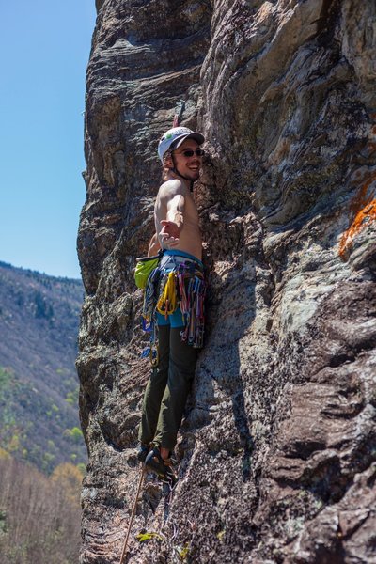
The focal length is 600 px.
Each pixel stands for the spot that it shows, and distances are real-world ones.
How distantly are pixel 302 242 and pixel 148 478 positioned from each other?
2326 mm

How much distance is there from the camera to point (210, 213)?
5004 millimetres

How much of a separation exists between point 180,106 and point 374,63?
277 centimetres

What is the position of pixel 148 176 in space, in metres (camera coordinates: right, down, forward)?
(-0.40, -1.07, 6.07)

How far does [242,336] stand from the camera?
13.7 ft

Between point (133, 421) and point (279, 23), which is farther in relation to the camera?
point (133, 421)

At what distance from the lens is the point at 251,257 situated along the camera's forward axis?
14.5 ft

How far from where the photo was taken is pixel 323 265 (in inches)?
141

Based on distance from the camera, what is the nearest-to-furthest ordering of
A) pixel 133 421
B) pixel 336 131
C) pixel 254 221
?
pixel 336 131, pixel 254 221, pixel 133 421

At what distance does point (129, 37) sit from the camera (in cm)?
697

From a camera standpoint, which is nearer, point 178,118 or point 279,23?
point 279,23

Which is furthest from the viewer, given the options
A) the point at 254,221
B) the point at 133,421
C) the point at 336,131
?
the point at 133,421

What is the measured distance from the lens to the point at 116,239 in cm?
659

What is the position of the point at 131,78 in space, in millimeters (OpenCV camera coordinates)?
(-637, -2280, 6699)

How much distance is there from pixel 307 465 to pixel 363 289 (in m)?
0.99

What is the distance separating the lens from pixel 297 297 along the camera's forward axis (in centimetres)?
356

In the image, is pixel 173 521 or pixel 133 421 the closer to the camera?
pixel 173 521

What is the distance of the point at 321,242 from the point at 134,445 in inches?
111

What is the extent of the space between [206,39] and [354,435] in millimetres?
4797

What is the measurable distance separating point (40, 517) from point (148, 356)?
57185mm

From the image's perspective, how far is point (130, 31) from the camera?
6.98 meters

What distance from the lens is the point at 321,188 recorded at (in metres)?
3.85

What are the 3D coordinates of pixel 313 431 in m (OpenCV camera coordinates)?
(0.64, 0.76, 3.04)
